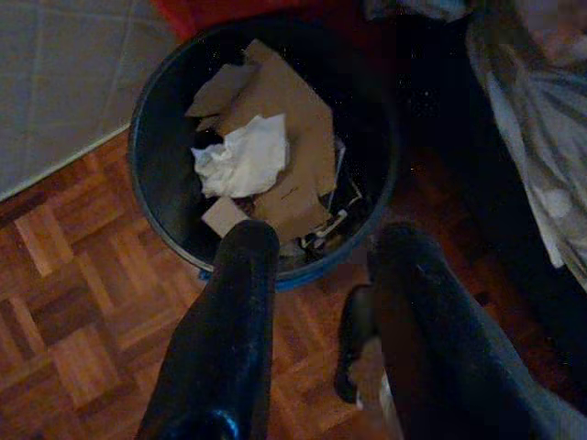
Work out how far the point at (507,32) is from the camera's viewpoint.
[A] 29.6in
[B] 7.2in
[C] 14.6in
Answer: [C] 14.6in
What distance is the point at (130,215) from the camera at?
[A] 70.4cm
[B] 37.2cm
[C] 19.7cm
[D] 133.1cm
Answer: [A] 70.4cm
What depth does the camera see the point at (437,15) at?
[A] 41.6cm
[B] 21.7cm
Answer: [A] 41.6cm
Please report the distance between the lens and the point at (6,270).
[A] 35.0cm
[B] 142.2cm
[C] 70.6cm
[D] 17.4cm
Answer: [C] 70.6cm
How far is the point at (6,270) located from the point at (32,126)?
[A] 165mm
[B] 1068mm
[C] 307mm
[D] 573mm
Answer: [C] 307mm
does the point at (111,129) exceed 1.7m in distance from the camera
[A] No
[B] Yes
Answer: [A] No
